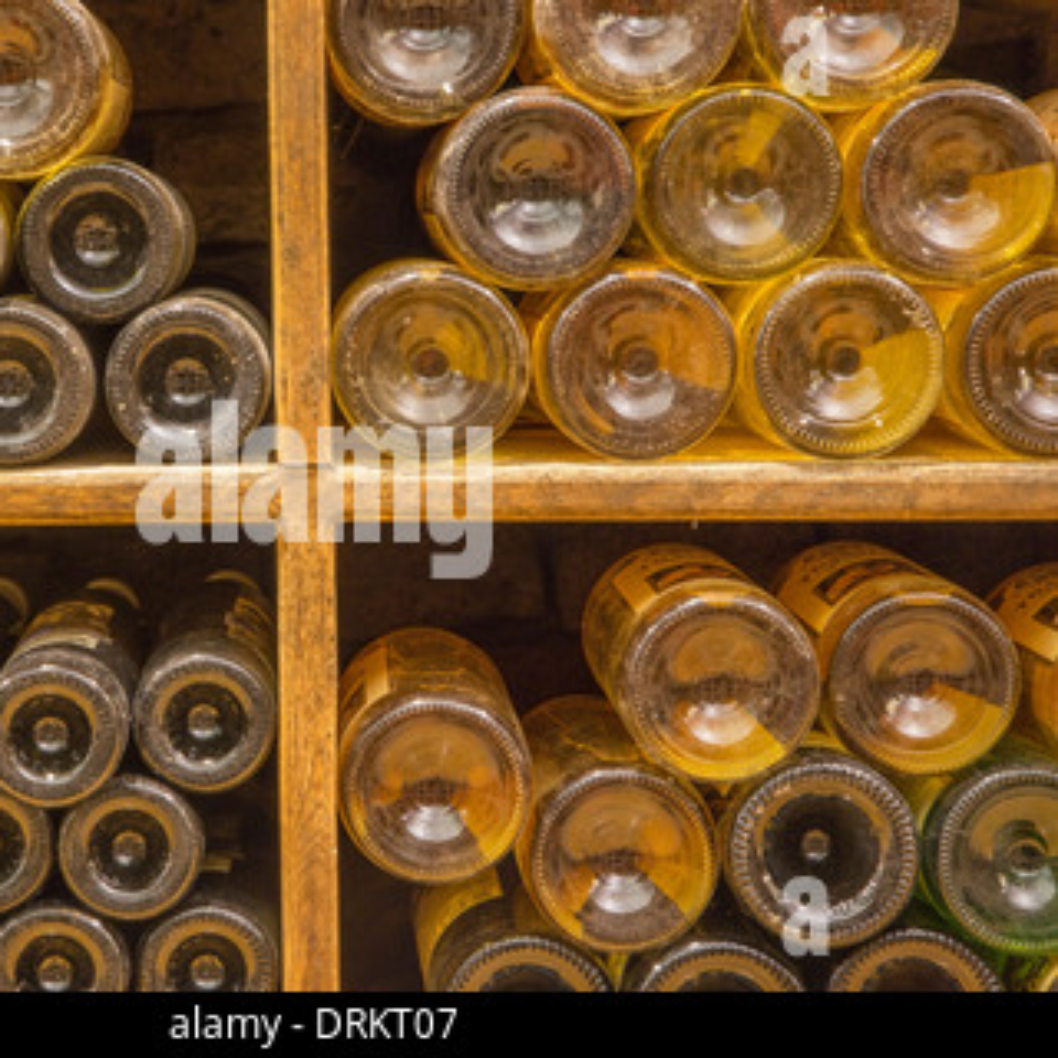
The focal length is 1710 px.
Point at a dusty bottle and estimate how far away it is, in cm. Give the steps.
Location: (904, 656)
Edges: (805, 553), (986, 748)
Size in pixels = √((986 − 805)² + (748 − 553)²) = 266 px
Actual size ≈ 10.4 cm
Distance = focal length × actual size ÷ size in pixels = 1710 × 10.4 ÷ 266 = 66.9 cm
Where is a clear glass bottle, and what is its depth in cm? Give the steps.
Location: (431, 758)
Edges: (411, 629), (447, 881)
Size in pixels = √((447 − 411)² + (881 − 629)²) = 255 px
Actual size ≈ 9.9 cm
Distance = focal length × actual size ÷ size in pixels = 1710 × 9.9 ÷ 255 = 66.4 cm
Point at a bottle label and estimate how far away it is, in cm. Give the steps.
Location: (669, 573)
Edges: (613, 583), (735, 567)
Size in pixels = √((735 − 613)² + (583 − 567)²) = 123 px
Actual size ≈ 5.2 cm
Distance = focal length × actual size ÷ size in pixels = 1710 × 5.2 ÷ 123 = 72.3 cm
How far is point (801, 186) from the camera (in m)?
0.644
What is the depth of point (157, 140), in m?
0.864
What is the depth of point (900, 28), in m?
0.644
